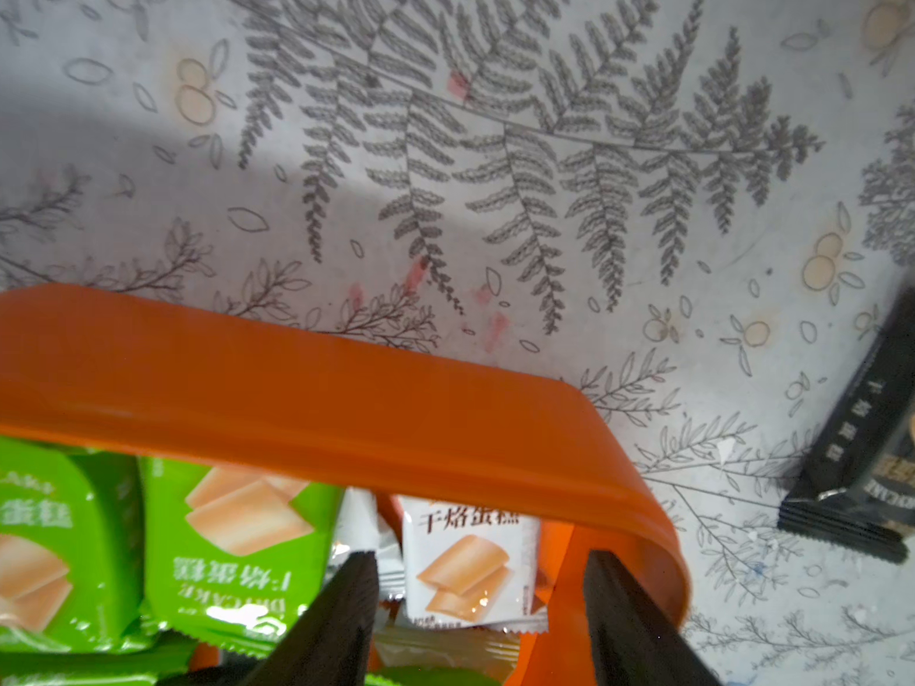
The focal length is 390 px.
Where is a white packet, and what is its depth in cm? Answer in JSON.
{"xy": [469, 547], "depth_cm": 12.4}
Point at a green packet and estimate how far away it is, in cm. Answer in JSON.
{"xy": [34, 511], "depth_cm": 9.3}
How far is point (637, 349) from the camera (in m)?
0.126
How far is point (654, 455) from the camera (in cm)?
13.9
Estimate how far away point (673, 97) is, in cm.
10.4
